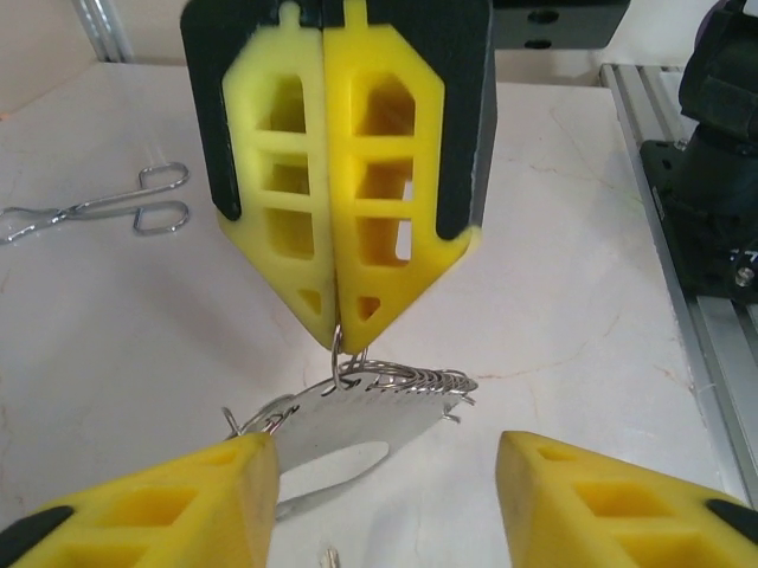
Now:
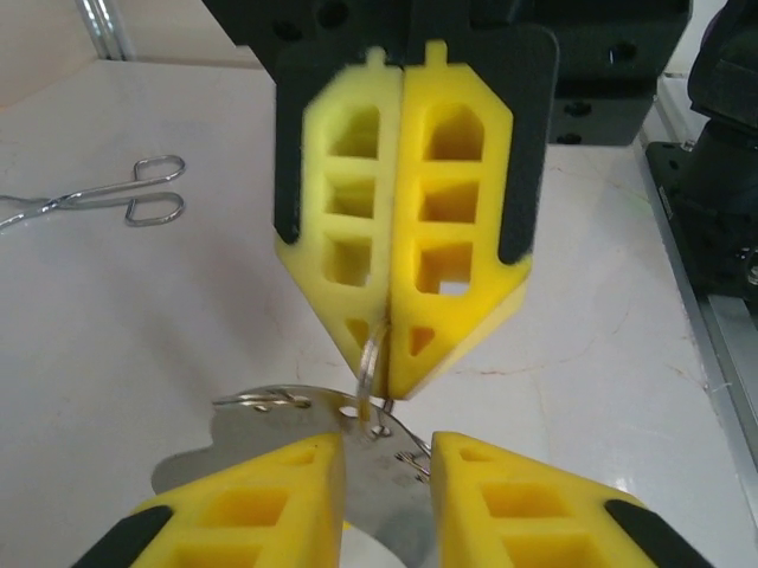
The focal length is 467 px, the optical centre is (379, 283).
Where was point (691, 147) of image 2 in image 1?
[683, 146]
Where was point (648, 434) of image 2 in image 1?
[636, 434]
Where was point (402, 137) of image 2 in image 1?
moved
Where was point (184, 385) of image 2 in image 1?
[196, 393]
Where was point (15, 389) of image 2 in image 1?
[38, 400]
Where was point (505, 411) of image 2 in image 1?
[501, 414]
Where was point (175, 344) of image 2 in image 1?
[187, 354]
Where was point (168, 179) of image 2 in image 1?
[173, 187]
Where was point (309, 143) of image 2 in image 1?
moved
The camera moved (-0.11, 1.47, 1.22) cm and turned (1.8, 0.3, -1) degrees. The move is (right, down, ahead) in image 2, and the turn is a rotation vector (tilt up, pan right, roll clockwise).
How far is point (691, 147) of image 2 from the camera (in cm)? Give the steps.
In image 1: (683, 146)
Lens distortion: small
Corrected for the turn = (683, 146) rotated by (-1.8, -0.3, 1) degrees = (679, 167)
Parallax in y = 167 - 147 = 20 px
Pixels from centre = 167 - 283 = -116 px
Depth = (focal length · move down - pixels from centre · move ahead) / parallax = (467 · 1.47 - (-116) · 1.22) / 20 = (686.49 - (-141.52)) / 20 = 828.01 / 20 = 41.4 cm
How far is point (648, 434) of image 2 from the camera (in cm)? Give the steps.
In image 1: (636, 434)
Lens distortion: small
Corrected for the turn = (636, 434) rotated by (-1.8, -0.3, 1) degrees = (633, 454)
Parallax in y = 454 - 434 = 20 px
Pixels from centre = 454 - 283 = 171 px
Depth = (focal length · move down - pixels from centre · move ahead) / parallax = (467 · 1.47 - 171 · 1.22) / 20 = (686.49 - 208.62) / 20 = 477.87 / 20 = 23.9 cm
